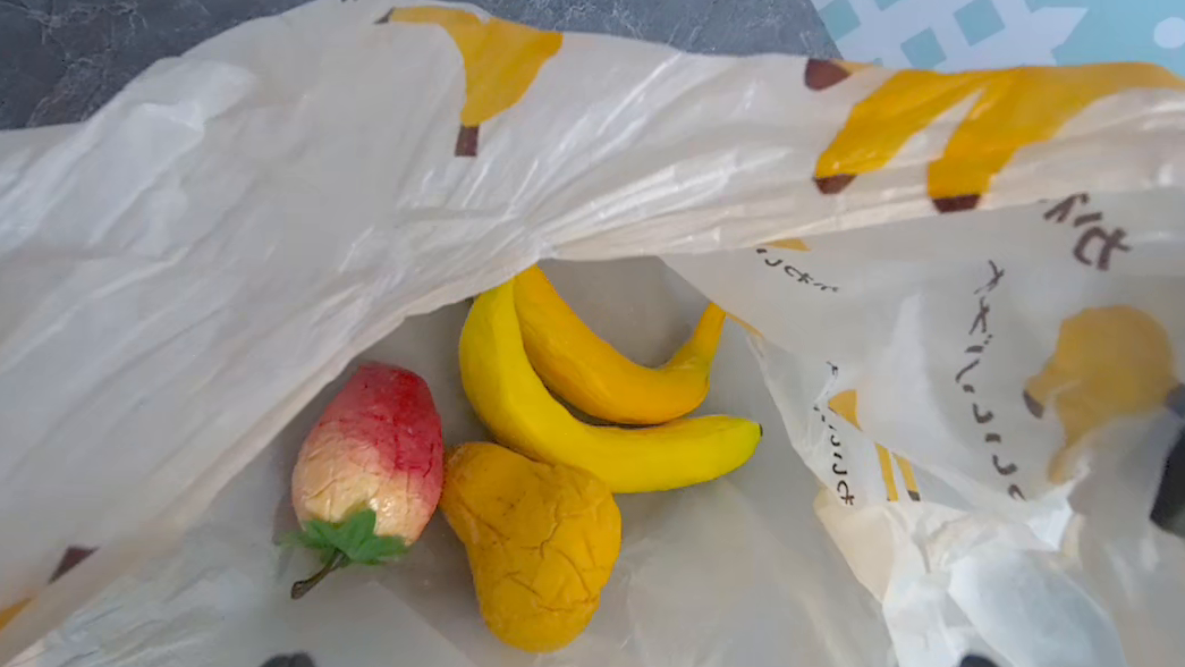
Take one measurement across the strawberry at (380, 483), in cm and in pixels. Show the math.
Real span ≈ 5.1 cm
Edges: (293, 477), (441, 488)
Apparent span = √((441 − 293)² + (488 − 477)²) = 148 px
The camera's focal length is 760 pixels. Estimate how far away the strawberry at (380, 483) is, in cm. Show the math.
Depth = focal length × real span ÷ apparent span = 760 × 5.1 ÷ 148 = 26.2 cm
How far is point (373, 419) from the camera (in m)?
0.273
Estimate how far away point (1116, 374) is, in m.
0.135
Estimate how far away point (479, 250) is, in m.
0.131
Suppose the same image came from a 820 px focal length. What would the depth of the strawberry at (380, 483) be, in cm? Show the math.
Depth = focal length × real span ÷ apparent span = 820 × 5.1 ÷ 148 = 28.3 cm
